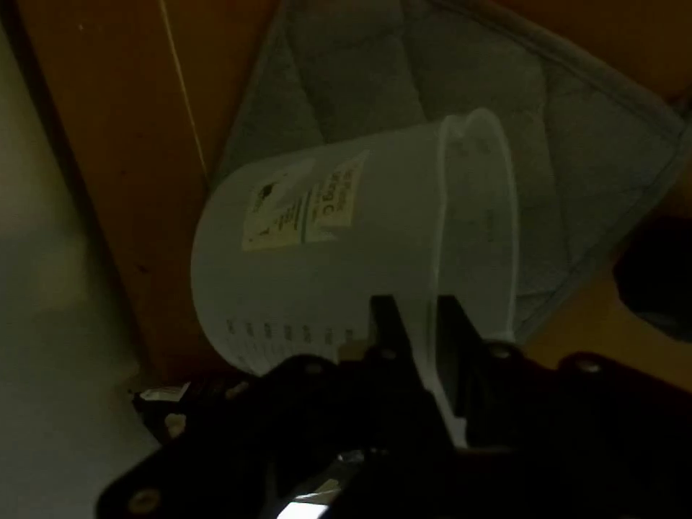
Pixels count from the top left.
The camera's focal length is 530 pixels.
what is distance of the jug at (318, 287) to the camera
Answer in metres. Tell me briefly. It's about 0.18 meters away.
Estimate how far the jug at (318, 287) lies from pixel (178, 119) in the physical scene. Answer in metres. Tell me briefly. 0.17 meters or so.
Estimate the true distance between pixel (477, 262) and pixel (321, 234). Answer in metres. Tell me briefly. Estimated: 0.10 meters.
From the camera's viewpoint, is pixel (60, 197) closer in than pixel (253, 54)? No
